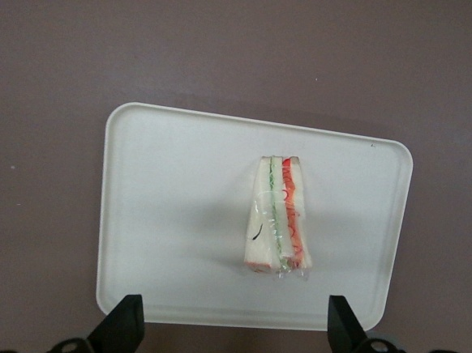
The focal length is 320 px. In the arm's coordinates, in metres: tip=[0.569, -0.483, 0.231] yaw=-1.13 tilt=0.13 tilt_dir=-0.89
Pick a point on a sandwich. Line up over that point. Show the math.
Sandwich: pixel (279, 218)
Going straight down, the gripper lands at: (226, 216)
Offset right in the image: about 0.056 m
Offset up in the image: about 0.004 m
Image right, in the arm's axes = (cos(yaw), sin(yaw)) = (cos(-1.13), sin(-1.13)) = (0.427, -0.904)
Image up, in the arm's axes = (-sin(yaw), cos(yaw)) = (0.904, 0.427)
Move = offset right * image right + offset up * image up = 0.056 * (0.427, -0.904) + 0.004 * (0.904, 0.427) = (0.028, -0.049) m
New position = tip + move = (0.569, -0.483) + (0.028, -0.049) = (0.597, -0.532) m
Distance to move = sqrt(0.028^2 + (-0.049)^2) = 0.056 m
Lined up to begin with (within 0.02 m)? 0.056 >= 0.02, so no
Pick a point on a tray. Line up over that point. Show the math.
Tray: pixel (178, 211)
Going straight down, the gripper lands at: (226, 216)
Offset right in the image: about -0.058 m
Offset up in the image: about 0.008 m
Image right, in the arm's axes = (cos(yaw), sin(yaw)) = (cos(-1.13), sin(-1.13)) = (0.427, -0.904)
Image up, in the arm's axes = (-sin(yaw), cos(yaw)) = (0.904, 0.427)
Move = offset right * image right + offset up * image up = -0.058 * (0.427, -0.904) + 0.008 * (0.904, 0.427) = (-0.018, 0.056) m
New position = tip + move = (0.569, -0.483) + (-0.018, 0.056) = (0.551, -0.427) m
Distance to move = sqrt((-0.018)^2 + 0.056^2) = 0.059 m
Lined up to begin with (within 0.02 m)? 0.059 >= 0.02, so no
